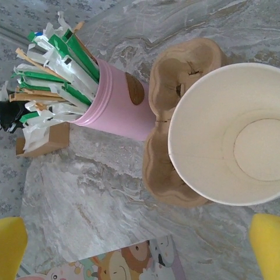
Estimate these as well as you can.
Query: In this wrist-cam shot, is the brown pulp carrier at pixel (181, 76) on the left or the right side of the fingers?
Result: Right
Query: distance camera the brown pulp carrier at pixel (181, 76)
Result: 0.345 m
